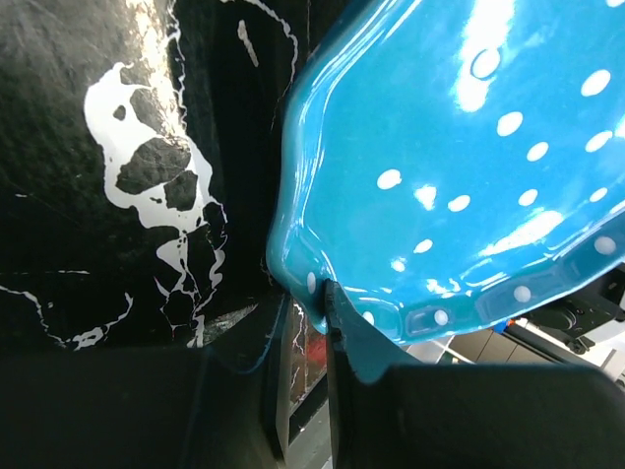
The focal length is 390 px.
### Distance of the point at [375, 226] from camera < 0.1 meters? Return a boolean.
False

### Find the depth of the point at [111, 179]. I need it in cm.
I'd estimate 7.7 centimeters.

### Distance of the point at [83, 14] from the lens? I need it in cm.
Around 6.1 centimeters.

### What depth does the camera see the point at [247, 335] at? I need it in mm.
Roughly 87 millimeters.

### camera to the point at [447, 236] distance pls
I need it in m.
About 0.175 meters from the camera.

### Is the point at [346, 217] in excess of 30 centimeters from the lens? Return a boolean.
False

